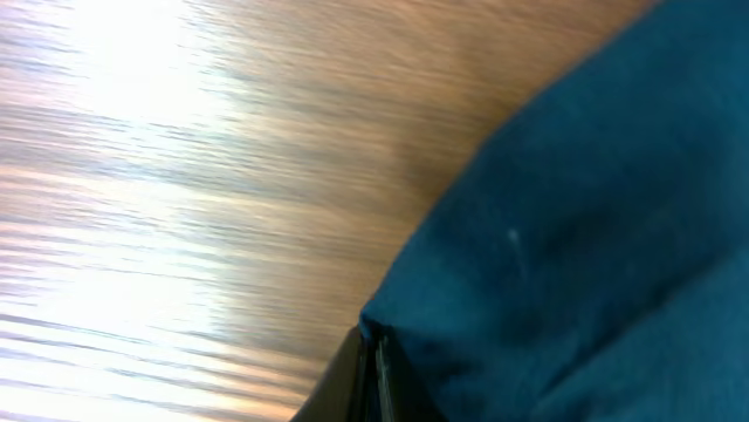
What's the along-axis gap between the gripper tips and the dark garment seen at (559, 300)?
9 mm.
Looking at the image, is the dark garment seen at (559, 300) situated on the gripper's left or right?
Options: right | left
right
